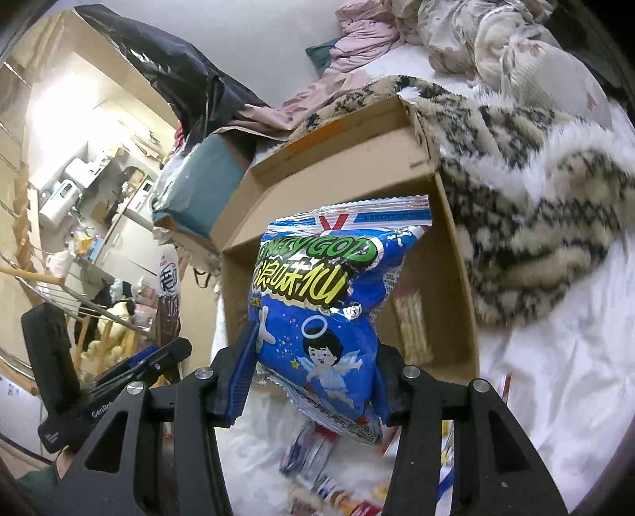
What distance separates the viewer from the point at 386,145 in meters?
0.261

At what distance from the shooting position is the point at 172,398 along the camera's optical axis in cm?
6.6

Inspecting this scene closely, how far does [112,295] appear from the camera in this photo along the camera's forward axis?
178.0cm

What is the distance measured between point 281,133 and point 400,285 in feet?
2.648

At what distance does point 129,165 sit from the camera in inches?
89.96

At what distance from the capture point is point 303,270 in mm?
101

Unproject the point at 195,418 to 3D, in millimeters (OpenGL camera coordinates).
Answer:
(-32, -44, -55)

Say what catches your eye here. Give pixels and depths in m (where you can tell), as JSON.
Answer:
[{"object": "striped blanket", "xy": [528, 237]}, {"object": "wafer pack", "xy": [412, 329], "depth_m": 0.253}, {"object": "blue snack bag", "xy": [326, 313], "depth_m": 0.089}]

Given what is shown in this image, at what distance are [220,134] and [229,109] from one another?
0.105 metres

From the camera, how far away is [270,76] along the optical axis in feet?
3.960

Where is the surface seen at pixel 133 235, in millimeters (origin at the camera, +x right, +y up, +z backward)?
(-1905, 313, -2181)

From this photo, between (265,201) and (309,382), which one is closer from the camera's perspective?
(309,382)

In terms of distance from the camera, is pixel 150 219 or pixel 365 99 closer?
pixel 365 99

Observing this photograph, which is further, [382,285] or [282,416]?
[282,416]

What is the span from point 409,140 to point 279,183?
0.227 meters

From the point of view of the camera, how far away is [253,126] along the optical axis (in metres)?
0.807

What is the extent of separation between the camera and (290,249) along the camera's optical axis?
11.3 cm

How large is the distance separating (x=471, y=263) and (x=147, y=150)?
338.2cm
